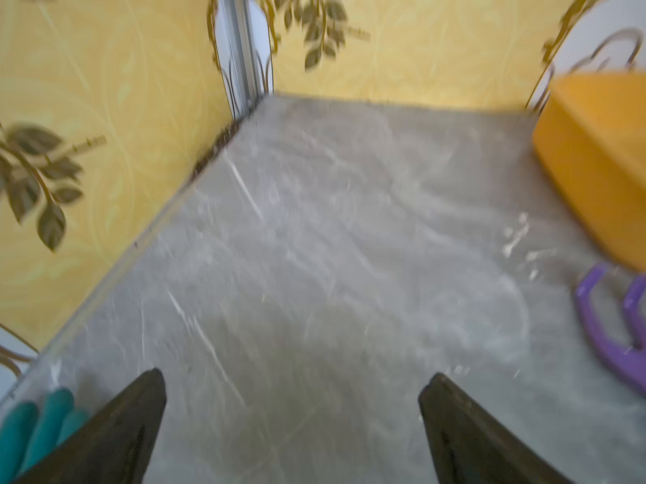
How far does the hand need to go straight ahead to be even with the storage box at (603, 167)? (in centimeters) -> approximately 16.5 cm
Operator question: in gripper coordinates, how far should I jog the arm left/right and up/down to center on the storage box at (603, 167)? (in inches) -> right 10.5 in; up 1.3 in
